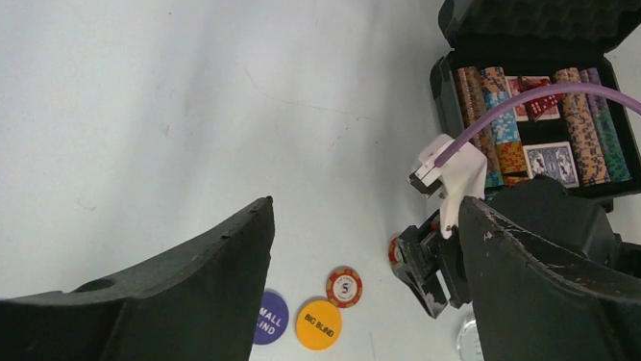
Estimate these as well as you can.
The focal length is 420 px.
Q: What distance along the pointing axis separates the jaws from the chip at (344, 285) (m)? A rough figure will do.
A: about 0.09 m
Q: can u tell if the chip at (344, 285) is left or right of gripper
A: left
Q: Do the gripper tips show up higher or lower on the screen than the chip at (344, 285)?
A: higher
